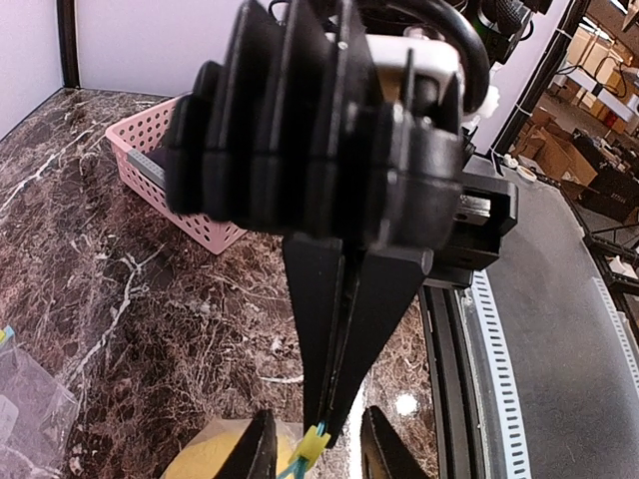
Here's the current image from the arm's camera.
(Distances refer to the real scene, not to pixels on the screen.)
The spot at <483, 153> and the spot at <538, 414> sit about 60.5 cm from each other.
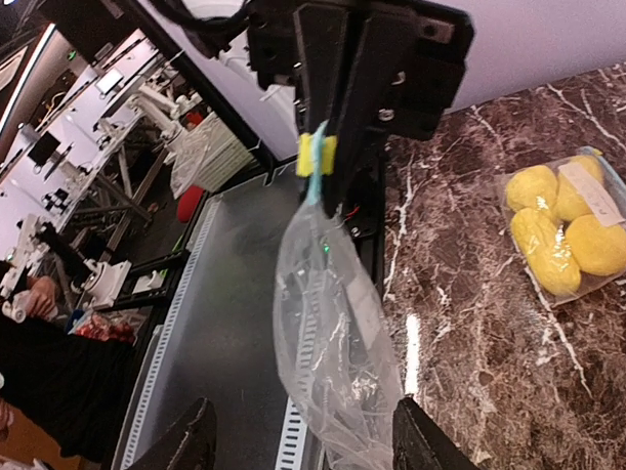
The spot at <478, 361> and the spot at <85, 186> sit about 327.4 cm from each other.
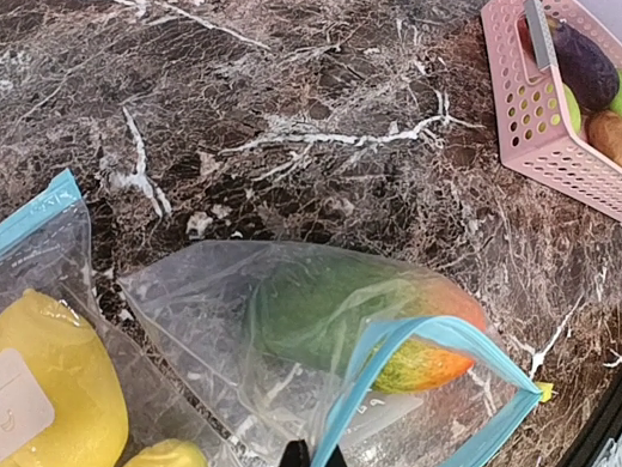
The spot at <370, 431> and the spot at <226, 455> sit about 9.0 cm from each other.
